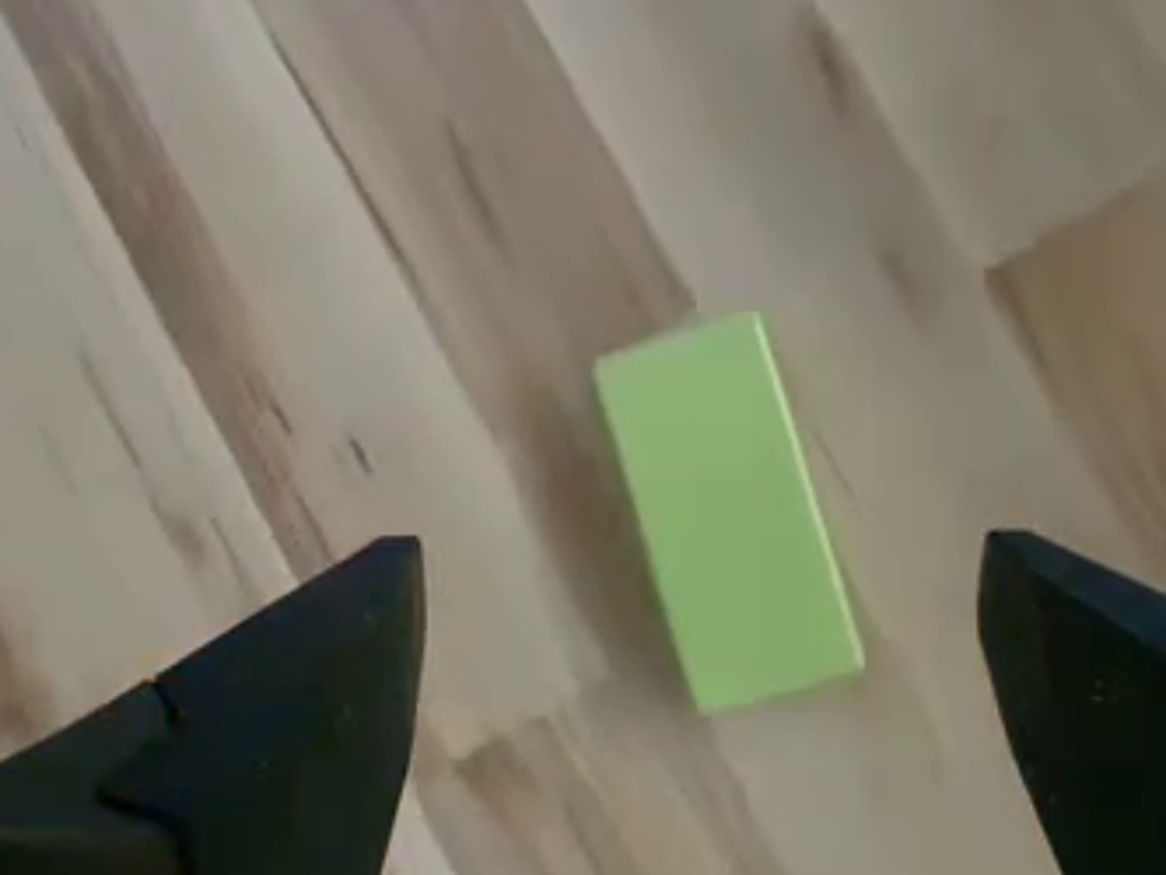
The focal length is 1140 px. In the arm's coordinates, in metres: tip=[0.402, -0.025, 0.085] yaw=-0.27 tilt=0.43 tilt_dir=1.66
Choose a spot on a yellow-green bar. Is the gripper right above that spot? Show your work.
Yellow-green bar: at (726, 519)
Spot straight below the gripper: (746, 520)
Gap right in the image ≈ -0.003 m
Gap up in the image ≈ 0.000 m
Image right, in the arm's axes = (cos(yaw), sin(yaw)) = (cos(-0.27), sin(-0.27)) = (0.964, -0.267)
Image up, in the arm's axes = (-sin(yaw), cos(yaw)) = (0.267, 0.964)
Move = gap right × image right + gap up × image up = -0.003 × (0.964, -0.267) + 0.000 × (0.267, 0.964) = (-0.003, 0.001) m
Goal = tip + move = (0.402, -0.025) + (-0.003, 0.001) = (0.399, -0.024) m
Distance to move = √((-0.003)² + 0.001²) = 0.003 m
Lined up (within 0.02 m)? 0.003 < 0.02, so yes
